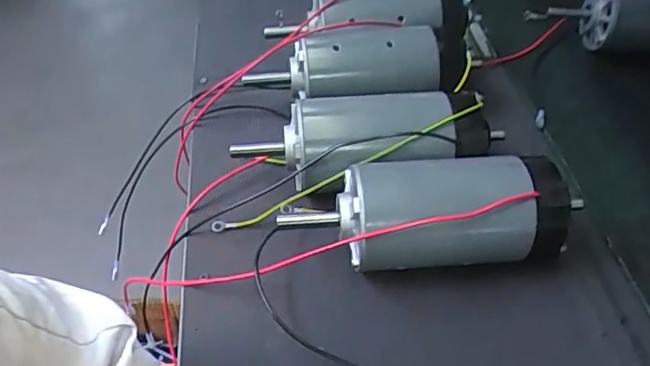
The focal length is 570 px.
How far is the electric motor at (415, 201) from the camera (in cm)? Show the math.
Opposite edges: (277, 224), (569, 202)
Physical size ≈ 22.0 cm
Size in the image = √((569 - 277)² + (224 - 202)²) = 293 px
Depth = focal length × physical size / size in the image = 570 × 22.0 / 293 = 42.8 cm
